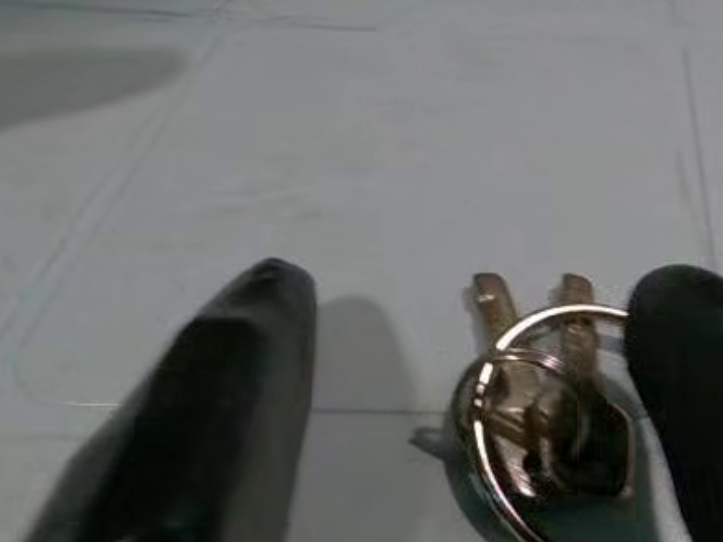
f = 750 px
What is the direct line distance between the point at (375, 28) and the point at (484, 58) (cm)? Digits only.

2.8

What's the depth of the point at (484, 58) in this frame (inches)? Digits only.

6.6

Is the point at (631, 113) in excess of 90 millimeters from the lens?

yep

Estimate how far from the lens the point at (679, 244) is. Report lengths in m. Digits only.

0.128

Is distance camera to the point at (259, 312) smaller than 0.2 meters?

yep

